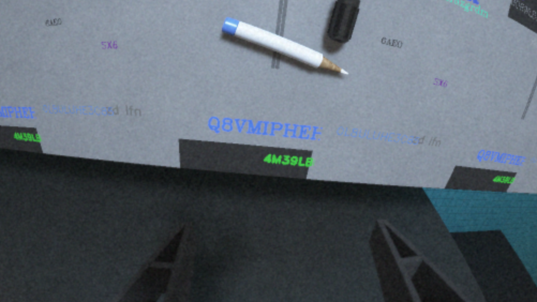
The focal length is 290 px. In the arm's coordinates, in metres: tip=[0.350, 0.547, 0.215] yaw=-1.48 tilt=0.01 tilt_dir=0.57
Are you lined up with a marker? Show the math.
Marker: pixel (279, 44)
Where the gripper would land: (270, 72)
Offset right in the image ≈ 0.006 m
Offset up in the image ≈ 0.032 m
Image right, in the arm's axes = (cos(yaw), sin(yaw)) = (cos(-1.48), sin(-1.48)) = (0.091, -0.996)
Image up, in the arm's axes = (-sin(yaw), cos(yaw)) = (0.996, 0.091)
Move = offset right * image right + offset up * image up = 0.006 * (0.091, -0.996) + 0.032 * (0.996, 0.091) = (0.032, -0.003) m
Goal = tip + move = (0.350, 0.547) + (0.032, -0.003) = (0.382, 0.544) m
Length of the move = sqrt(0.032^2 + (-0.003)^2) = 0.032 m
Lined up (within 0.02 m)? 0.032 >= 0.02, so no
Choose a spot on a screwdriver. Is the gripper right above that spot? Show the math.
Screwdriver: pixel (348, 0)
Where the gripper would land: (270, 72)
Offset right in the image ≈ 0.064 m
Offset up in the image ≈ 0.075 m
Image right, in the arm's axes = (cos(yaw), sin(yaw)) = (cos(-1.48), sin(-1.48)) = (0.091, -0.996)
Image up, in the arm's axes = (-sin(yaw), cos(yaw)) = (0.996, 0.091)
Move = offset right * image right + offset up * image up = 0.064 * (0.091, -0.996) + 0.075 * (0.996, 0.091) = (0.081, -0.057) m
Goal = tip + move = (0.350, 0.547) + (0.081, -0.057) = (0.431, 0.490) m
Length of the move = sqrt(0.081^2 + (-0.057)^2) = 0.099 m
Lined up (within 0.02 m)? 0.099 >= 0.02, so no
